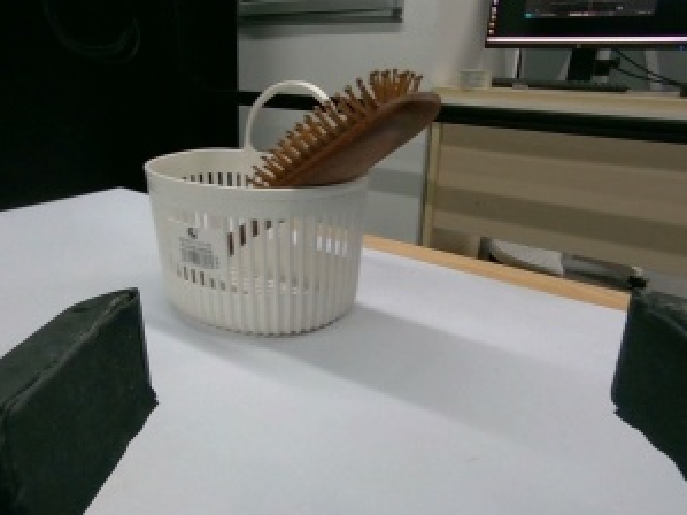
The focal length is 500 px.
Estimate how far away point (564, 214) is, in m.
1.363
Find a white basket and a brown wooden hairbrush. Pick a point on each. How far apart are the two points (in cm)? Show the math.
White basket: pixel (258, 244), depth ≈ 30.3 cm
Brown wooden hairbrush: pixel (366, 120), depth ≈ 25.9 cm
Gap across the image ≈ 8.8 cm
Depth gap = 30.3 - 25.9 = 4.4 cm
Straight-line distance = sqrt(gap across the image^2 + depth gap^2) = sqrt(8.8^2 + 4.4^2) = 9.8 cm
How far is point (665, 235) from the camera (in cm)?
124.5
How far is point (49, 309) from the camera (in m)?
0.360
